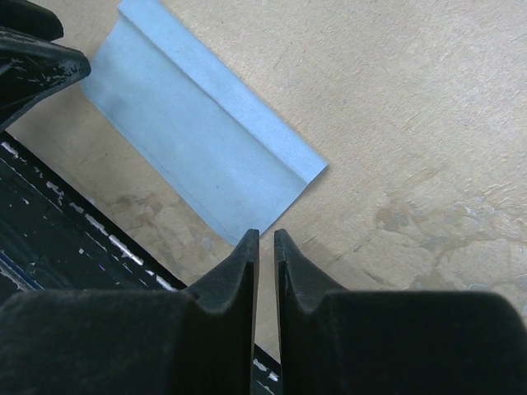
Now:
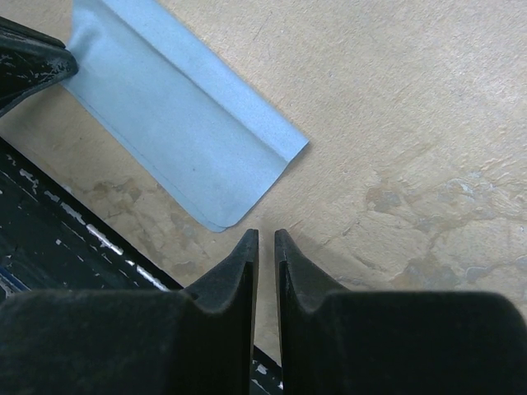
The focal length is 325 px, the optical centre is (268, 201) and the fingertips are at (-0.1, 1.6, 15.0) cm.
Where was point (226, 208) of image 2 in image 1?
[247, 224]
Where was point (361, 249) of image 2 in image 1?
[370, 265]
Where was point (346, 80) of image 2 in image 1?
[360, 107]
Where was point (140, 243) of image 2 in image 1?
[160, 254]
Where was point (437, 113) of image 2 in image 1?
[444, 141]
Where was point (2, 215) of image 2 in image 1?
[27, 224]
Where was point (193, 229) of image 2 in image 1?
[212, 242]
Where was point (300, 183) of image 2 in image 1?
[315, 202]
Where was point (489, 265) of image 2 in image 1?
[490, 282]
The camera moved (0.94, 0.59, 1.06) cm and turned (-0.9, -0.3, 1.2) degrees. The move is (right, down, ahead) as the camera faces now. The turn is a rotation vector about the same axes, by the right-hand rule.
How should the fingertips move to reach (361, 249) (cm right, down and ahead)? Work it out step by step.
In image 1: (370, 265)
Lens distortion: small
Corrected for the turn = (370, 265) rotated by (0.9, 0.3, -1.2) degrees = (373, 258)
Parallax in x = 373 - 361 = 12 px
Pixels from centre = 373 - 268 = 105 px
Depth = (focal length * move right - pixels from centre * move ahead) / parallax = (325 * 0.94 - 105 * 1.06) / 12 = (305.5 - 111.3) / 12 = 194.2 / 12 = 16.2 cm
Right of the camera = (x - centre x) * depth / focal length = (361 - 268) * 16.2 / 325 = 4.6 cm
Down from the camera = (y - centre y) * depth / focal length = (249 - 201) * 16.2 / 325 = 2.4 cm
From the fingertips = (right, down, depth) - fingertips = (4.6, 2.4, 16.2) - (-0.1, 1.6, 15.0) = (4.7, 0.8, 1.2) cm
If I closed now, would that point be between the fingertips? maybe
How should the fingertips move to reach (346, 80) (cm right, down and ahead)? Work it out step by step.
In image 1: (360, 107)
Lens distortion: small
Corrected for the turn = (360, 107) rotated by (0.9, 0.3, -1.2) degrees = (360, 99)
Parallax in y = 99 - 80 = 19 px
Pixels from centre = 99 - 201 = -102 px
Depth = (focal length * move down - pixels from centre * move ahead) / parallax = (325 * 0.59 - (-102) * 1.06) / 19 = (191.75 - (-108.12)) / 19 = 299.87 / 19 = 15.8 cm
Right of the camera = (x - centre x) * depth / focal length = (346 - 268) * 15.8 / 325 = 3.8 cm
Down from the camera = (y - centre y) * depth / focal length = (80 - 201) * 15.8 / 325 = -5.9 cm
From the fingertips = (right, down, depth) - fingertips = (3.8, -5.9, 15.8) - (-0.1, 1.6, 15.0) = (3.9, -7.5, 0.8) cm
If I closed now, would that point be between the fingertips? no
